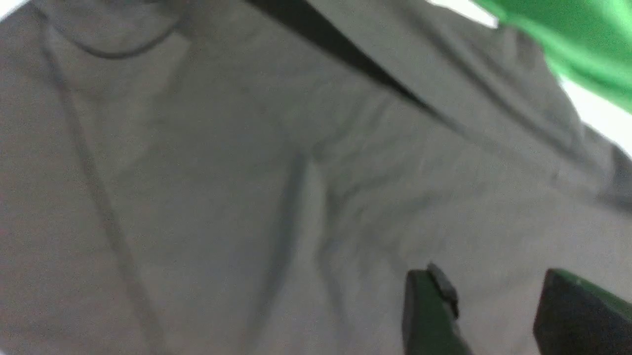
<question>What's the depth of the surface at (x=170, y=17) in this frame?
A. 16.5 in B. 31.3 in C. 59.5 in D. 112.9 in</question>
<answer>A</answer>
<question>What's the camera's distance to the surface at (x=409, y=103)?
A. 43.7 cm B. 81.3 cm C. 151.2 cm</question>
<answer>A</answer>
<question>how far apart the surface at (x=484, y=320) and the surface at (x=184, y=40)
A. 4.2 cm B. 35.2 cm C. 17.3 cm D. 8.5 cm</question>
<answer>B</answer>
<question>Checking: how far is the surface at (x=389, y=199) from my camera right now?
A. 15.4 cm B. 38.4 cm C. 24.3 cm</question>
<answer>B</answer>
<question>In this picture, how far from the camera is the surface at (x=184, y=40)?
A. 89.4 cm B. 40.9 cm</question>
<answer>B</answer>
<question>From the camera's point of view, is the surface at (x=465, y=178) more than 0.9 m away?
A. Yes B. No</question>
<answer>B</answer>
